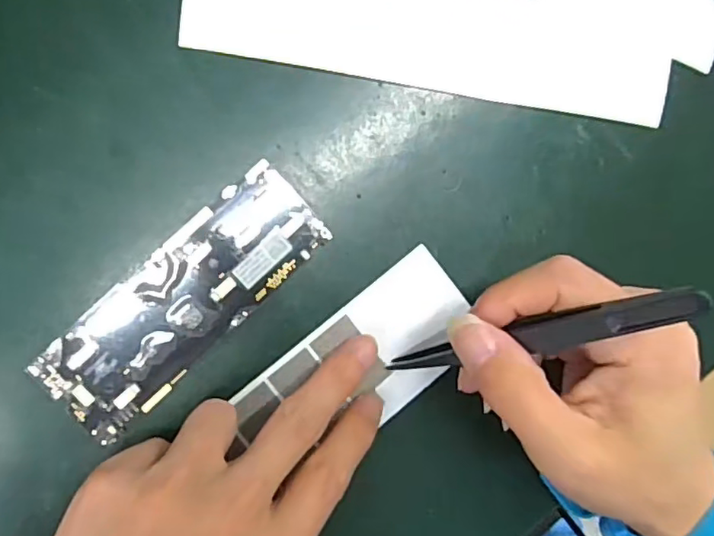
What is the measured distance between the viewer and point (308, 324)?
239mm

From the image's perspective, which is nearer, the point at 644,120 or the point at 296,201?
the point at 296,201

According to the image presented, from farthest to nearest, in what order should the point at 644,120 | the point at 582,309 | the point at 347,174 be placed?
the point at 644,120 > the point at 347,174 > the point at 582,309

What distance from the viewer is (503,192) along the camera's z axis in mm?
261

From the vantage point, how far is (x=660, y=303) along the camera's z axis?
0.607 feet

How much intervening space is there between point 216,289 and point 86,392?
64mm

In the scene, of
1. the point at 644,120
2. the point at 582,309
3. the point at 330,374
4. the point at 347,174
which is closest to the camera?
the point at 582,309

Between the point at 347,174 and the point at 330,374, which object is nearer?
the point at 330,374

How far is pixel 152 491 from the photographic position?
17.8 centimetres

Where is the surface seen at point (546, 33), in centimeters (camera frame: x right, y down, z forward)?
(8.6, -10.7, 26.9)

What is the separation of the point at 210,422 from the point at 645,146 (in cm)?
22.8

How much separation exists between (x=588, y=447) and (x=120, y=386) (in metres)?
0.17

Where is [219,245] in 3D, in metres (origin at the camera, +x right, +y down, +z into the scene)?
(-0.056, -0.009, 0.229)

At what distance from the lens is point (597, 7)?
0.894 feet

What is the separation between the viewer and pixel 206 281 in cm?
22.8

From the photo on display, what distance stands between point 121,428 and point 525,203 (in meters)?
0.20

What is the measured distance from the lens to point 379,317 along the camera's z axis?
0.25 meters

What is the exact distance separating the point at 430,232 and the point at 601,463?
10.5 centimetres

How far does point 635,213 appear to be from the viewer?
0.918ft

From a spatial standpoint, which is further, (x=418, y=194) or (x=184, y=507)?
(x=418, y=194)

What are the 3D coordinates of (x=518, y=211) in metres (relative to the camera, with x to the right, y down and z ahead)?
(0.071, -0.025, 0.263)

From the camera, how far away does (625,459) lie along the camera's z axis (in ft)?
0.66

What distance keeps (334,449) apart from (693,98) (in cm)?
23.0
